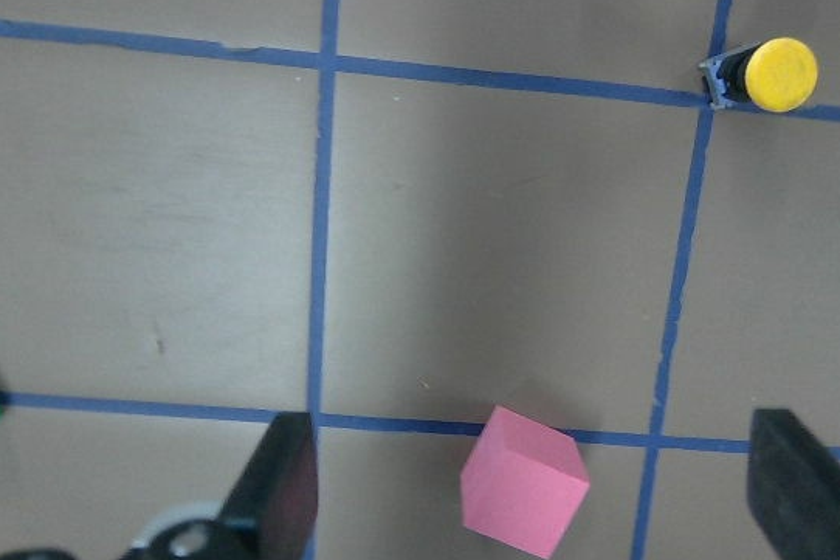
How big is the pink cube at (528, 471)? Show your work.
Actual size: about 8.0 cm
Endpoints: (496, 538), (550, 428)
Size in pixels = sqrt((550 - 496)^2 + (538 - 428)^2) = 123 px
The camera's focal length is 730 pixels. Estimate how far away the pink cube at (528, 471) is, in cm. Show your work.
Distance from the camera = focal length * actual size / size in pixels = 730 * 8.0 / 123 = 47.5 cm
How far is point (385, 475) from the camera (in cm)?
50.4
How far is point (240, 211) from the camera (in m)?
0.457
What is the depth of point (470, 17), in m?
0.437
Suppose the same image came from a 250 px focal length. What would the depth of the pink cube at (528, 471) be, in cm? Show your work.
Distance from the camera = focal length * actual size / size in pixels = 250 * 8.0 / 123 = 16.3 cm
